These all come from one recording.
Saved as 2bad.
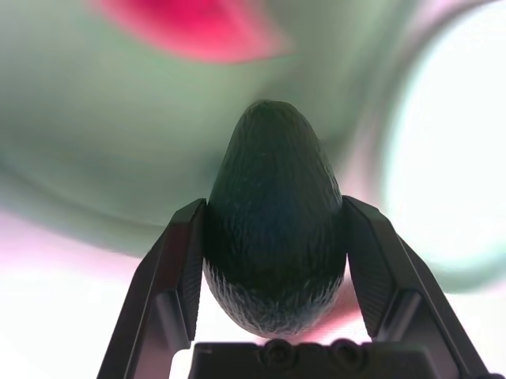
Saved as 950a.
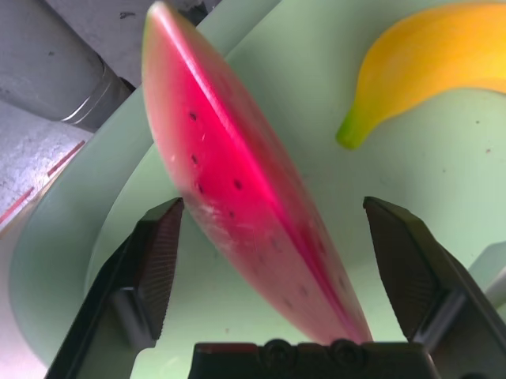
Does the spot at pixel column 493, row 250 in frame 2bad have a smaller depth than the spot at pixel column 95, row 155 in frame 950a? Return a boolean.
false

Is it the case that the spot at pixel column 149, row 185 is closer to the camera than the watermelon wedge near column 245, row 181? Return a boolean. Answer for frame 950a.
false

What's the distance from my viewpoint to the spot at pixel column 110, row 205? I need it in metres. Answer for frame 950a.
0.144 m

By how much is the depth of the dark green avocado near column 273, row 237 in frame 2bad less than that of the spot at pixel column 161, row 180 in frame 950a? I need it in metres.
0.047 m

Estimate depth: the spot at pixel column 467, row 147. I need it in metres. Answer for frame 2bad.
0.206 m

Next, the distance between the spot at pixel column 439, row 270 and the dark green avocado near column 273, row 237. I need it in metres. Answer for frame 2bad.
0.181 m

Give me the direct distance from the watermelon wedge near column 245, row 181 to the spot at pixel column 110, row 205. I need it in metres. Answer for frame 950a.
0.073 m

